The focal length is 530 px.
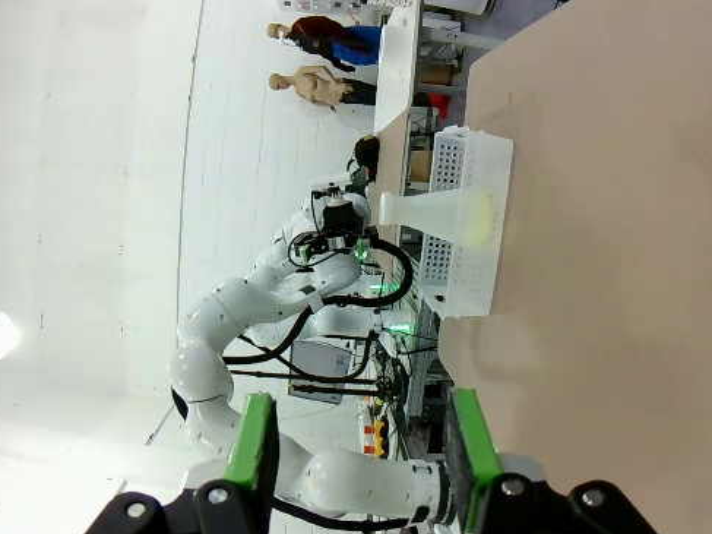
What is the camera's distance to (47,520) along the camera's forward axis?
9.508ft

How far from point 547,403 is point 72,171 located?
449.3cm

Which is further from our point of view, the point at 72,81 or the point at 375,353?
the point at 72,81

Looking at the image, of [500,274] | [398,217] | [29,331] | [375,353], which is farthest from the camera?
[29,331]

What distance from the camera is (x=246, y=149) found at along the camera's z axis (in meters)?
4.29

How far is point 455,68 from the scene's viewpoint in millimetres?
3838

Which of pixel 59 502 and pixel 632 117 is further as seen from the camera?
pixel 59 502

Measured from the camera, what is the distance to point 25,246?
4097 mm

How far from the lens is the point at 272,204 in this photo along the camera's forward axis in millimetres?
4428

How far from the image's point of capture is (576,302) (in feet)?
1.72

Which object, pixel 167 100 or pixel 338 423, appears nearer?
pixel 338 423

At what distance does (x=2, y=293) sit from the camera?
411.7 centimetres

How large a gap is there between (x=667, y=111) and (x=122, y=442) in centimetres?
441.2

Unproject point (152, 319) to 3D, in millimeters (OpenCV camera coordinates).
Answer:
(-1795, 461, 4434)

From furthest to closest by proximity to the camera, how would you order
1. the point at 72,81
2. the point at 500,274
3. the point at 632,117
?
the point at 72,81 > the point at 500,274 > the point at 632,117

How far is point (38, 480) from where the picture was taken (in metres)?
3.23

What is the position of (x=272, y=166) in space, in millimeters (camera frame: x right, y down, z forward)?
(-696, -848, 4354)

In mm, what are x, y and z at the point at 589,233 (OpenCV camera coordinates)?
(240, -35, 507)

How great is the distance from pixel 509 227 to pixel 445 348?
1.193 ft

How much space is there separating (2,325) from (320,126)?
323.6cm

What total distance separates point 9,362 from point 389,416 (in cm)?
403.4

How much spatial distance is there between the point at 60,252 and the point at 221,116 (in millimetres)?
1858

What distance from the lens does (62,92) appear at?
3.90 meters
